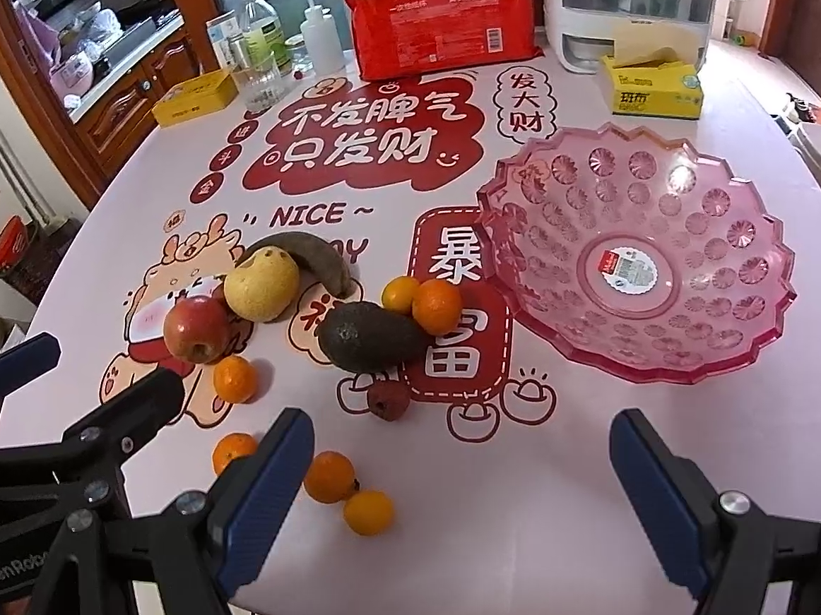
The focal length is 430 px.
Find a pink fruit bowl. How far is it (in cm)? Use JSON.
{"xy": [650, 263], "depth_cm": 37.4}
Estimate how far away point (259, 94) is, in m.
0.61
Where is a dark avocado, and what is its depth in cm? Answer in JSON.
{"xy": [363, 337], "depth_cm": 31.6}
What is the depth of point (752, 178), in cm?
43.7
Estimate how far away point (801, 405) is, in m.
0.28
